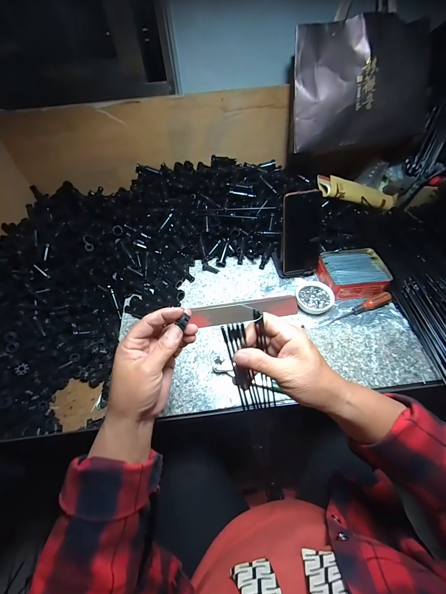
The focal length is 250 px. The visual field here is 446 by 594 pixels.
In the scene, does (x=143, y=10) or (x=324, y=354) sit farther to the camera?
(x=143, y=10)

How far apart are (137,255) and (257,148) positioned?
1.414 feet

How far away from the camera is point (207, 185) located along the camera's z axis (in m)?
0.658

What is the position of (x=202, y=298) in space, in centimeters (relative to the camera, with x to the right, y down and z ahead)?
(-4.5, 0.4, 54.3)

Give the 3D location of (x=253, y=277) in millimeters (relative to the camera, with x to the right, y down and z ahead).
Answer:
(71, -46, 575)

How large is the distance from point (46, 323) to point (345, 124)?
0.758 meters

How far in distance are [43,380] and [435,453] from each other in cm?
56.4

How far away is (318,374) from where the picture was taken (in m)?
0.246

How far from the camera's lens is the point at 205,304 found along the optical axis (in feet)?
1.746

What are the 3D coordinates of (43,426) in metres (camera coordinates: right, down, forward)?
(-0.293, 0.212, 0.403)

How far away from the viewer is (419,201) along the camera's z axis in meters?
0.639

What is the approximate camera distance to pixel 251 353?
251mm

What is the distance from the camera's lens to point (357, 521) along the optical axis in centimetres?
35.8

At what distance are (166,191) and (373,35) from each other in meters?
0.525

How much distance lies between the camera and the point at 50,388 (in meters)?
0.437

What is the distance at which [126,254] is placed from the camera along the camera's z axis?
21.89 inches

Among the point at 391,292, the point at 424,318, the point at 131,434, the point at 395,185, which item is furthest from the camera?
the point at 395,185

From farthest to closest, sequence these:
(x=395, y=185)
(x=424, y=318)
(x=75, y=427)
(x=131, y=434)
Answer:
1. (x=395, y=185)
2. (x=424, y=318)
3. (x=75, y=427)
4. (x=131, y=434)

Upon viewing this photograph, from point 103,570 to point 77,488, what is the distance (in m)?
0.075

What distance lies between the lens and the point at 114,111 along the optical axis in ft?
1.870

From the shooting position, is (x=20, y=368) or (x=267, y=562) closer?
(x=267, y=562)

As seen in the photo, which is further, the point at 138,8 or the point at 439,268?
the point at 138,8

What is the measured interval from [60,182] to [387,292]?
864 millimetres
